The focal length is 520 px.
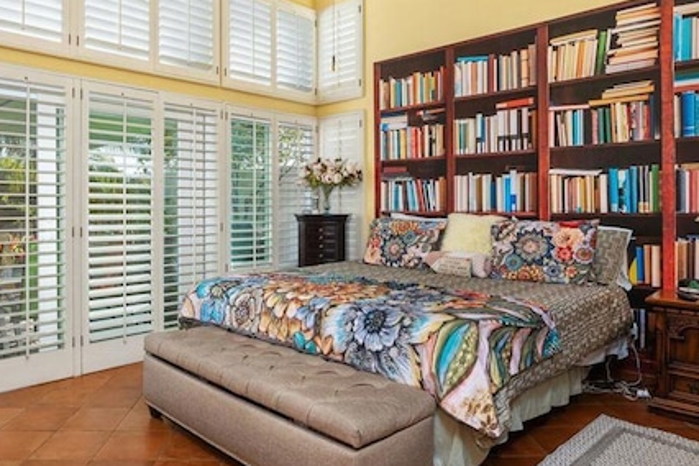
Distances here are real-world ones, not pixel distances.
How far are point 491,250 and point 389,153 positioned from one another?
4.82 feet

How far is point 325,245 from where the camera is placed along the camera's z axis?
4.65m

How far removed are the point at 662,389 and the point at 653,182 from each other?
124 cm

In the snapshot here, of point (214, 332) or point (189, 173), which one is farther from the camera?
point (189, 173)

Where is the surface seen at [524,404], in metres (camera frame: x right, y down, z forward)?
(0.84, 0.83, 2.68)

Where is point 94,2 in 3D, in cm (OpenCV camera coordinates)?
(-178, -161, 341)

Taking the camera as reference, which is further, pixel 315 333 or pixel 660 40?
pixel 660 40

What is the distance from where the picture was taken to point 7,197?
3024 millimetres

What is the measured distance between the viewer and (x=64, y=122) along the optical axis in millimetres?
3284

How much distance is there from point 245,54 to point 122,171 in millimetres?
1608

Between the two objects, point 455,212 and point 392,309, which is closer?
point 392,309

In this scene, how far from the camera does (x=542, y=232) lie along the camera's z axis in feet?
11.4

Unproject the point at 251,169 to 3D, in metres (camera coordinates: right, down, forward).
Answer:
(-0.87, -0.56, 4.50)

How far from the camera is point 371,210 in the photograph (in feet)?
16.0

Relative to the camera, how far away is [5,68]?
2997 millimetres

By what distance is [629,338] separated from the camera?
137 inches

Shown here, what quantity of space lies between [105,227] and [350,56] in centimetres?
276

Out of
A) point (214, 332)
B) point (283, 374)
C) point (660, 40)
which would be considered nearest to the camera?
point (283, 374)

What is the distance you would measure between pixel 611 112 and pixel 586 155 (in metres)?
0.40

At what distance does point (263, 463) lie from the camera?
6.84 ft

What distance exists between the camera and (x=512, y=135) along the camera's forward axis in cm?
400

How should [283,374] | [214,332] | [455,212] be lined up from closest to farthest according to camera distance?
[283,374] < [214,332] < [455,212]

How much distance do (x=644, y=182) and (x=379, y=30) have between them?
8.23ft
